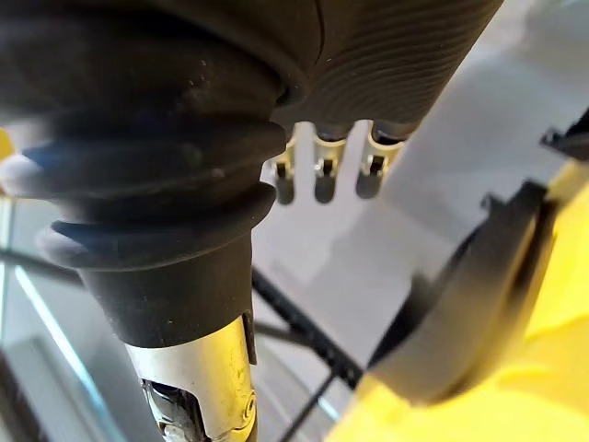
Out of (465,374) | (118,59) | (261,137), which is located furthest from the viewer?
(465,374)

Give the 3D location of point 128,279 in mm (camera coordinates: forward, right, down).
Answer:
(64, -37, 11)

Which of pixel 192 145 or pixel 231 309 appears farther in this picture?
pixel 231 309

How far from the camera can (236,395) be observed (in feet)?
0.286

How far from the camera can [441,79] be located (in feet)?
0.283

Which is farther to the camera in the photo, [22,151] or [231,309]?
[231,309]

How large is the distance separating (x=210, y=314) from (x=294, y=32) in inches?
2.70

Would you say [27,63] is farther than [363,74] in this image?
No

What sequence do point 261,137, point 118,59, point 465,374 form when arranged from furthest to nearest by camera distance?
point 465,374, point 261,137, point 118,59

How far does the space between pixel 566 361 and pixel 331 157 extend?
0.169m

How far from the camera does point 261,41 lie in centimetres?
5.2

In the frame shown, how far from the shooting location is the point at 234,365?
8.3cm

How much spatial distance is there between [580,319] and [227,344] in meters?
0.195

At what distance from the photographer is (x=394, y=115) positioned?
3.85 inches

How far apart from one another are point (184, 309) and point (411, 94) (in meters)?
0.093

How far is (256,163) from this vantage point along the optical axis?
0.065 m

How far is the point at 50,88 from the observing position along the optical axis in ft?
0.145

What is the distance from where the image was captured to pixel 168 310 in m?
0.070

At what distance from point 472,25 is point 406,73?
0.059 feet

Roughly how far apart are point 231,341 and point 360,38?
8.7 cm

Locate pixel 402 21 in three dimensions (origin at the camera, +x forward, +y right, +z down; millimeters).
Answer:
(66, 27, -50)

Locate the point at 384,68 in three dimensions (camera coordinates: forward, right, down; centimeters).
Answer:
(7.6, 2.6, -4.5)

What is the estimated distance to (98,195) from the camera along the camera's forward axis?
0.169ft
